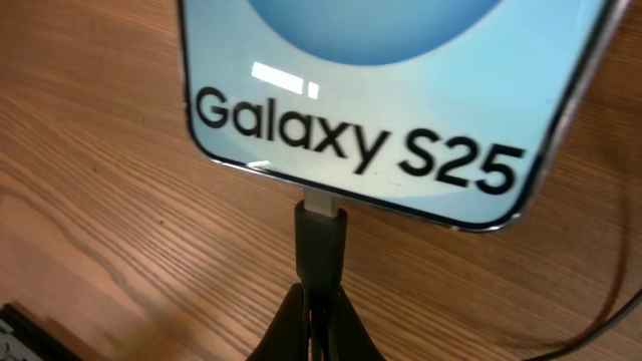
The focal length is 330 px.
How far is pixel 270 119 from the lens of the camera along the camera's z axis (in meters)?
0.059

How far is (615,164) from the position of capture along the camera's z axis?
21.4 centimetres

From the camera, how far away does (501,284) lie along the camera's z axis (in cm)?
23.1

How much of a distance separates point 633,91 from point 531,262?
0.130m

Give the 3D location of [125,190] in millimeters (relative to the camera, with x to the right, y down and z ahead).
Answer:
(-196, 11, 331)

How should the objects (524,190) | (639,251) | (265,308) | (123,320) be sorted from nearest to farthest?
(524,190) → (639,251) → (265,308) → (123,320)

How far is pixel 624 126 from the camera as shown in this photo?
0.699ft

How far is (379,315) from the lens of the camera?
0.254 metres

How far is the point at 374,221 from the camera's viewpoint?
258mm

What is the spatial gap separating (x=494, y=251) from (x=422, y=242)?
0.049m

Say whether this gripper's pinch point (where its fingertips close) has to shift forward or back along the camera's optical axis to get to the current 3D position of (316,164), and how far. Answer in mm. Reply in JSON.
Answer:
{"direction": "back", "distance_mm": 35}

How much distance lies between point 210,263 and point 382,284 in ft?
0.514

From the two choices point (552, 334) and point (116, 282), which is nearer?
point (552, 334)

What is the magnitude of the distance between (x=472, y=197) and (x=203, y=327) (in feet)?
1.017

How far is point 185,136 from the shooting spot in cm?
31.3

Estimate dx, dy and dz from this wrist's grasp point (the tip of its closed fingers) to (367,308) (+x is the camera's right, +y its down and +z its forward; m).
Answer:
(0.040, 0.067, 0.162)

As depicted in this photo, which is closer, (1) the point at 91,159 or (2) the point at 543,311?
(2) the point at 543,311

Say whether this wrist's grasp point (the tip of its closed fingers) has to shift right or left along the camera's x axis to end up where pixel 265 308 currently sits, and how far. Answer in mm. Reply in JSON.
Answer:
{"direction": "left", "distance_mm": 45}

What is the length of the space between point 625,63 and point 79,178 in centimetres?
48.8

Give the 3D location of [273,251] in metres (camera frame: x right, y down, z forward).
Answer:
(-0.038, 0.062, 0.282)

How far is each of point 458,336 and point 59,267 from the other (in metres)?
0.405

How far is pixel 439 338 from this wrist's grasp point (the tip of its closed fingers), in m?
0.191

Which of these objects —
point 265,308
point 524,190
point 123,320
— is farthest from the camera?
point 123,320

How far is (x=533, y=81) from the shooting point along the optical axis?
4.3 centimetres

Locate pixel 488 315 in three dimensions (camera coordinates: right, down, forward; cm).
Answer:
(12.2, 9.8, 23.2)

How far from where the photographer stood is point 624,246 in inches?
8.29

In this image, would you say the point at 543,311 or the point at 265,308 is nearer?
the point at 543,311
